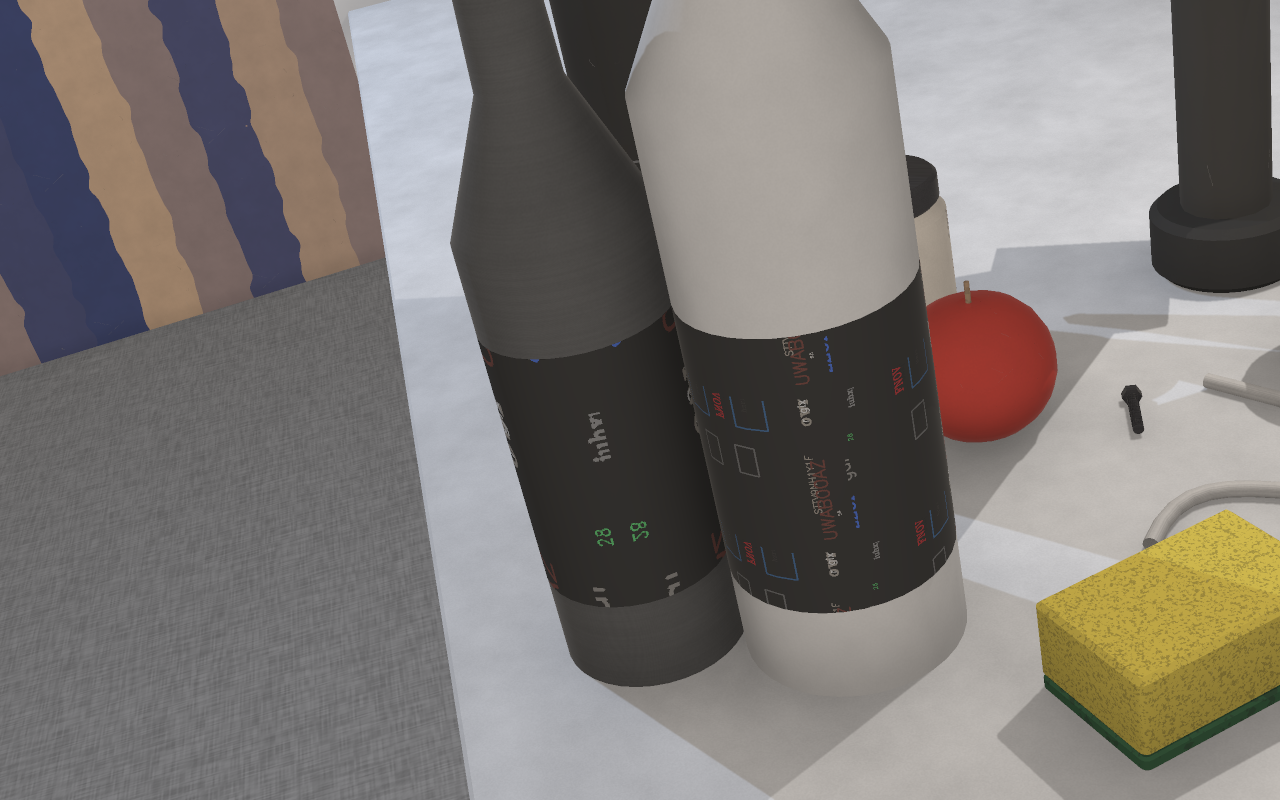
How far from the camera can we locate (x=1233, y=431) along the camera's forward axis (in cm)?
69.9

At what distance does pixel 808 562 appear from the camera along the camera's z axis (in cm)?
57.5

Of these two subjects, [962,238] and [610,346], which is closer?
[610,346]

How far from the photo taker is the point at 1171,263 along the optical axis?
0.81m

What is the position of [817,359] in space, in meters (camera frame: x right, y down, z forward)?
(0.059, -0.013, 0.532)

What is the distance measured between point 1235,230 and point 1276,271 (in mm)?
32

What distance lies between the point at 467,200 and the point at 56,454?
8.722 ft

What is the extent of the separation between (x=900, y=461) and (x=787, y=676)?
10.4 centimetres

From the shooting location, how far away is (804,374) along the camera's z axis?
1.754ft

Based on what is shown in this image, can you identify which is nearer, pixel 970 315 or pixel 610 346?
pixel 610 346

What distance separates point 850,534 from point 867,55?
16.8 cm

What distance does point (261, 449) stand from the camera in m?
2.85

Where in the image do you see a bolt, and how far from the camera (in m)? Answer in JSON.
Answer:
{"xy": [1132, 402], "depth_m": 0.723}

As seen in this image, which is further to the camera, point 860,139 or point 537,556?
point 537,556

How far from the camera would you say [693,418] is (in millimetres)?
598

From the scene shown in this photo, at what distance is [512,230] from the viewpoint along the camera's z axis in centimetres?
54.3

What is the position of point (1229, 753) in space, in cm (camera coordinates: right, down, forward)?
(19.8, 11.9, 54.0)

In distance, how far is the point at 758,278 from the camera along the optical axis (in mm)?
519
